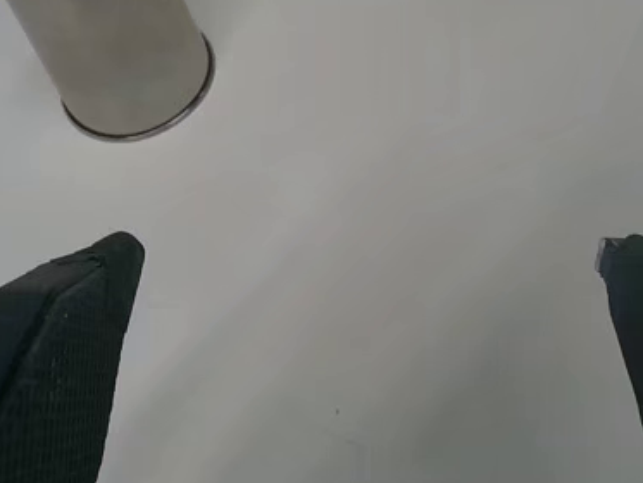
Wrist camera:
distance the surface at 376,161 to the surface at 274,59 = 6.0 centimeters
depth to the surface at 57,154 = 24.5 centimeters
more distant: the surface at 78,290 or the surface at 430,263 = the surface at 430,263
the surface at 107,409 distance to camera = 8.7 centimeters
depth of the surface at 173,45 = 23.0 centimeters
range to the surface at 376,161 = 22.4 centimeters
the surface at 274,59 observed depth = 25.0 centimeters
